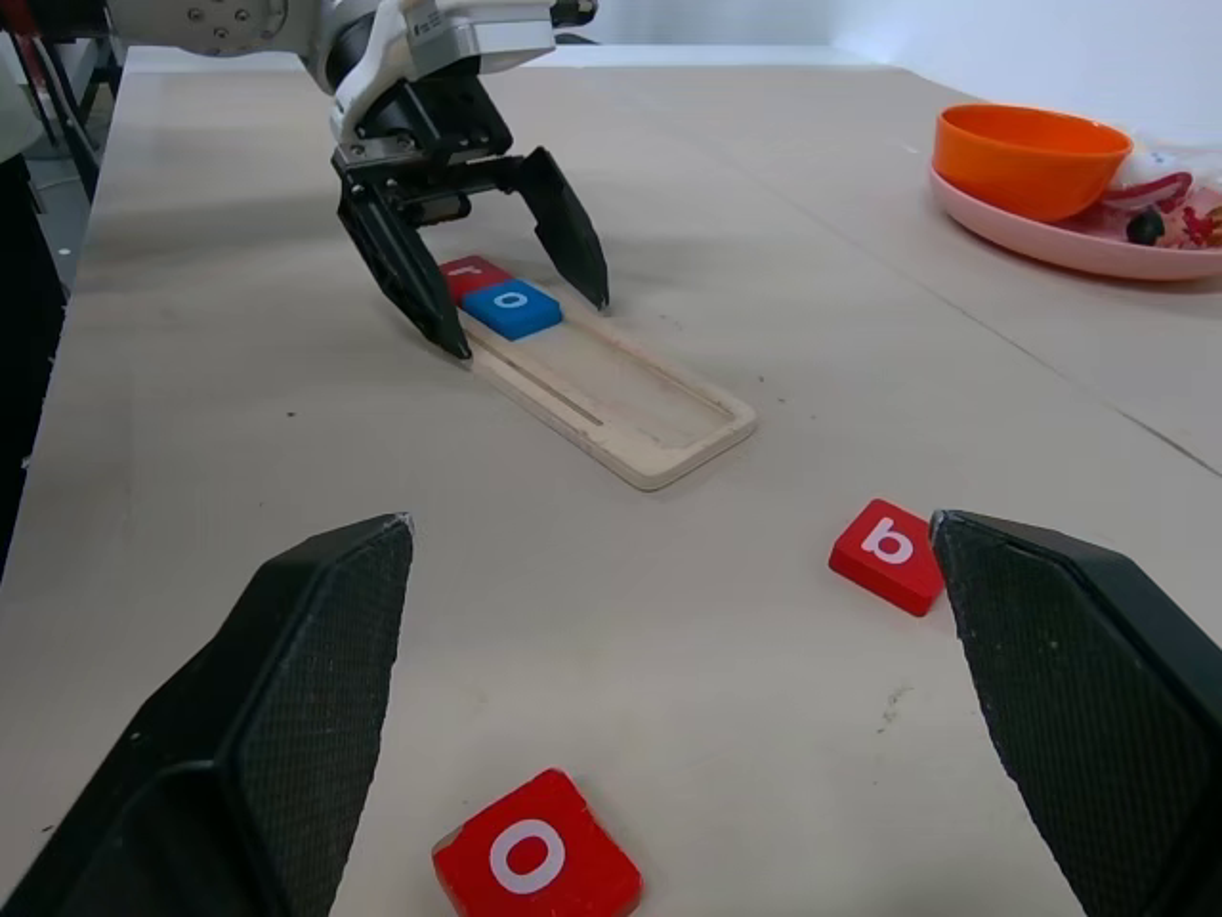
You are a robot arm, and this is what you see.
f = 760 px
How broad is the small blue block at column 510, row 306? about 3.2 centimetres
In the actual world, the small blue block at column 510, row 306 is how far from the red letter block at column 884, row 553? about 17.6 centimetres
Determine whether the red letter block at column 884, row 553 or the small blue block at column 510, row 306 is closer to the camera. the red letter block
